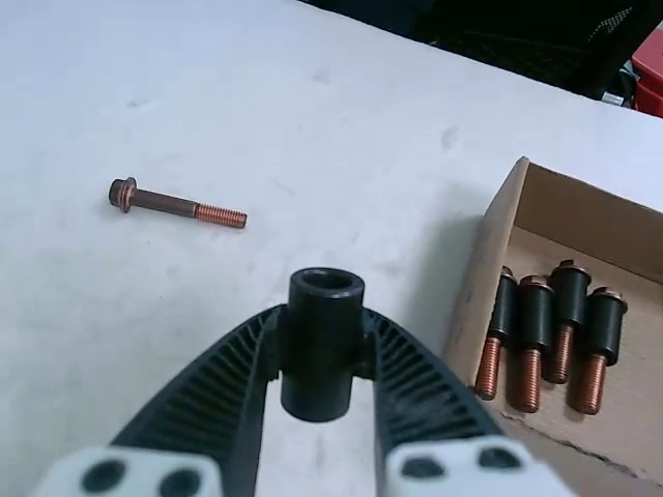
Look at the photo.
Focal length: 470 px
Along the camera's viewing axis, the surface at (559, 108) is 38.7 cm out.
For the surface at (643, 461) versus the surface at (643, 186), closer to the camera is the surface at (643, 461).
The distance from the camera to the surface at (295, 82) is 37.1 cm.
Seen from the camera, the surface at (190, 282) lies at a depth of 24.6 cm.
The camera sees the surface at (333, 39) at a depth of 41.9 cm.
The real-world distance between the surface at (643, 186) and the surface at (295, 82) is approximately 27.5 cm.
